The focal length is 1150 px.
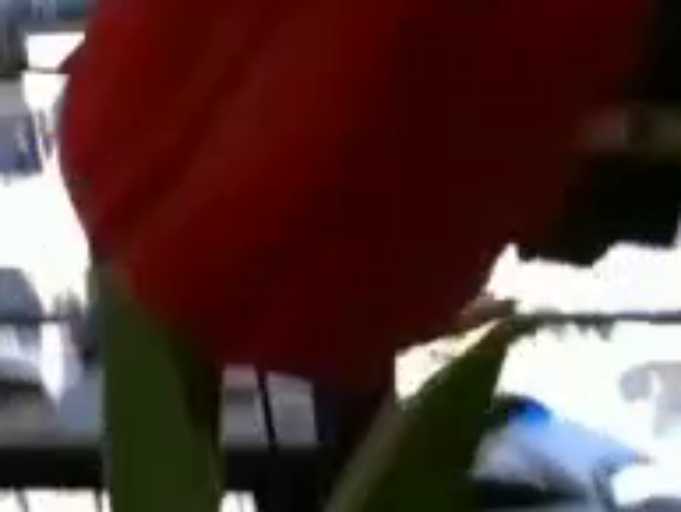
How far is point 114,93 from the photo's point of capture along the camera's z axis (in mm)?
94

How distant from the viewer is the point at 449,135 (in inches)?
3.81

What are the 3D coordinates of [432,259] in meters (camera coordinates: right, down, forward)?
(0.007, 0.000, 0.099)

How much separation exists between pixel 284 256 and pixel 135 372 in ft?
0.051

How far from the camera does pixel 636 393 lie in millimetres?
3302

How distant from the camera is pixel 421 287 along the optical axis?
9.9 cm

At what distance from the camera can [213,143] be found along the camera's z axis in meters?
0.092

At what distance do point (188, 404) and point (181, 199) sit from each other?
0.016 meters

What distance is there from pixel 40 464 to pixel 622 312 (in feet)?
8.277

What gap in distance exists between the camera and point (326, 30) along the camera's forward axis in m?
0.091

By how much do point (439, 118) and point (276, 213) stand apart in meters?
0.015

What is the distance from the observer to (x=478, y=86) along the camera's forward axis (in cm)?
9.6

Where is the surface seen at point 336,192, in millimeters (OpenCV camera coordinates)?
(-1, -5, 93)

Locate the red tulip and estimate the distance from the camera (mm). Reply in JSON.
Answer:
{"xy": [361, 37], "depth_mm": 91}

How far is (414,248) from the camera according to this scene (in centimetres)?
9.8
